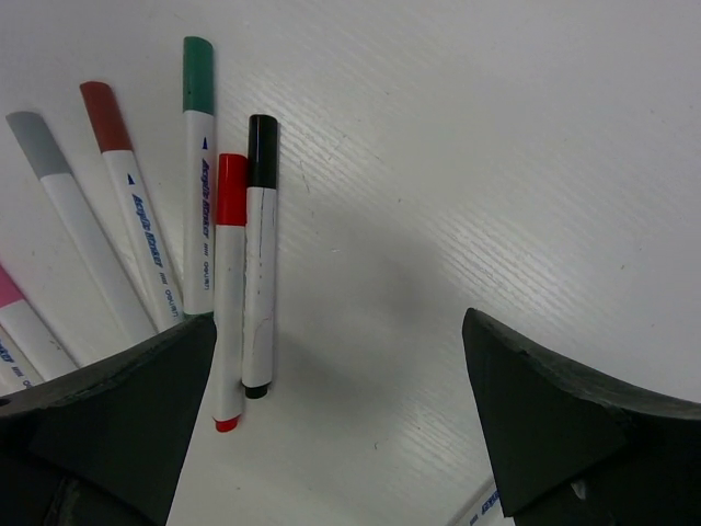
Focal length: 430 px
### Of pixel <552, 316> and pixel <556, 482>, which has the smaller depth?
Pixel <556, 482>

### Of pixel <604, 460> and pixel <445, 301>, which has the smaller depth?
Pixel <604, 460>

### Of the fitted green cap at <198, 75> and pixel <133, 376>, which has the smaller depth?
Pixel <133, 376>

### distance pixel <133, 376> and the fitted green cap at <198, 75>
Roughly 13.6 cm

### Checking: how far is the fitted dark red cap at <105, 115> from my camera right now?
Roughly 18.2 cm

